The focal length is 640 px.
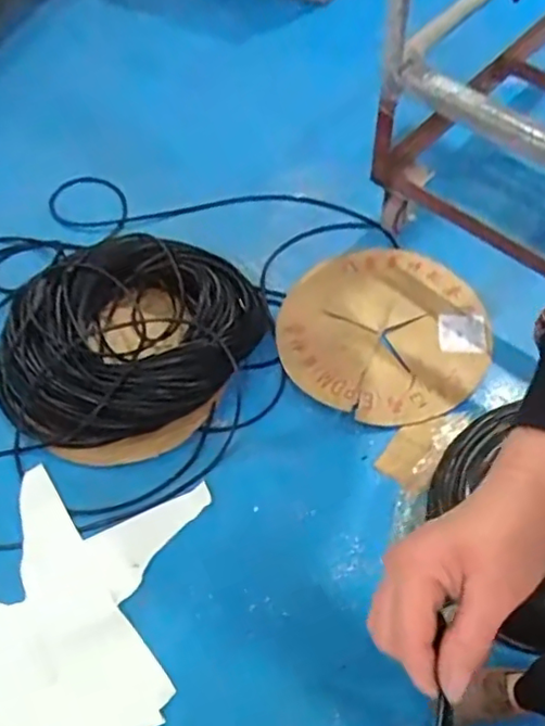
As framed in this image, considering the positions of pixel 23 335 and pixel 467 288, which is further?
pixel 467 288

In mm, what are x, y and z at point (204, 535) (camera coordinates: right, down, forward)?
(-133, 342, 1202)

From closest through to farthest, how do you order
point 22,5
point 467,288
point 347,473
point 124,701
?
1. point 124,701
2. point 347,473
3. point 467,288
4. point 22,5

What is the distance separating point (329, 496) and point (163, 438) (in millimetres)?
358

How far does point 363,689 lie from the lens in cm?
100.7

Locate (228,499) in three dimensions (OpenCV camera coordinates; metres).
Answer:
(-0.087, 0.280, 1.243)

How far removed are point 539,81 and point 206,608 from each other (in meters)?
1.687

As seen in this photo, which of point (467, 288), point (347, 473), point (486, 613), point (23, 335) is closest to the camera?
point (486, 613)

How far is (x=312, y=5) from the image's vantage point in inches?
83.72

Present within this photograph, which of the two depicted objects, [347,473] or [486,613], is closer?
[486,613]

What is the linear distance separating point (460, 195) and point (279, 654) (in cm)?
113.5

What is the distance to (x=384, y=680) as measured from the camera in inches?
39.84

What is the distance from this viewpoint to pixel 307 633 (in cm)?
106.4

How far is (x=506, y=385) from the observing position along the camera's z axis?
53.37 inches

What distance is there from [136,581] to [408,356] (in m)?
0.743

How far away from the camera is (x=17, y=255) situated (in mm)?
1602

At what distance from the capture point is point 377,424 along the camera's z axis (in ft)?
4.333

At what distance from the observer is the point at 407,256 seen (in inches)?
62.84

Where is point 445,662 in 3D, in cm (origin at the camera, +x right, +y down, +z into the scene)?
(8.2, 14.2, 27.5)

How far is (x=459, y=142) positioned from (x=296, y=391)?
73.0 centimetres

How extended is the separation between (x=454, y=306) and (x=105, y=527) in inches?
35.37

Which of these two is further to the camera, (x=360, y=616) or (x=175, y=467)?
(x=175, y=467)

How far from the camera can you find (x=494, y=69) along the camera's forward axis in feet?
5.855
